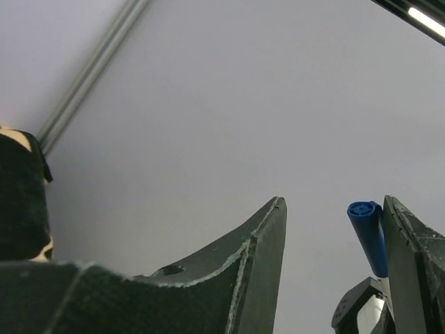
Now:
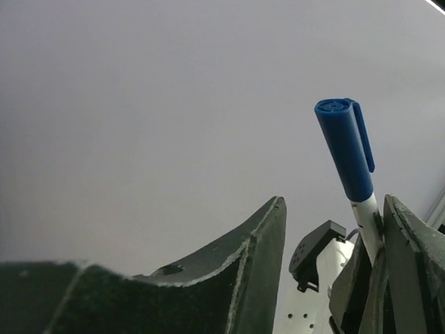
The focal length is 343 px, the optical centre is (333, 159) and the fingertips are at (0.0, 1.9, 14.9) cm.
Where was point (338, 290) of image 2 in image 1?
out of view
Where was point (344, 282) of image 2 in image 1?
[377, 330]
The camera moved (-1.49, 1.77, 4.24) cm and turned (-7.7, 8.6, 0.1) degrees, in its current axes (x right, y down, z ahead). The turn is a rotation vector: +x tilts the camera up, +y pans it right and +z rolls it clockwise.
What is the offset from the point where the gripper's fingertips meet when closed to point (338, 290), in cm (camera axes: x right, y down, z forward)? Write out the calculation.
Match in image 1: out of view, so can't triangulate
Depth ≈ 19.1 cm
Right of the camera = (x - centre x) * depth / focal length = (338 - 333) * 19.1 / 343 = 0.3 cm
Down from the camera = (y - centre y) * depth / focal length = (290 - 159) * 19.1 / 343 = 7.3 cm
From the fingertips = (right, down, depth) - fingertips = (0.3, 7.3, 19.1) - (0.0, 1.9, 14.9) = (0.3, 5.4, 4.2) cm
Between the fingers? no
